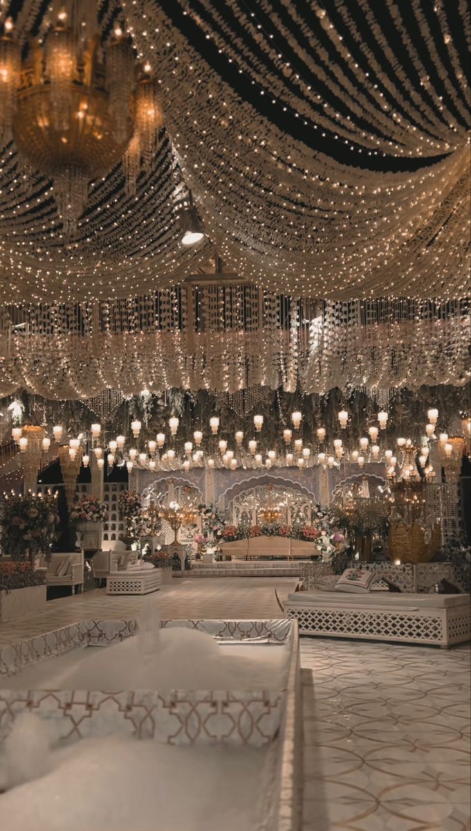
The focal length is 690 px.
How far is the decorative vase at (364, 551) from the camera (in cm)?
941.4
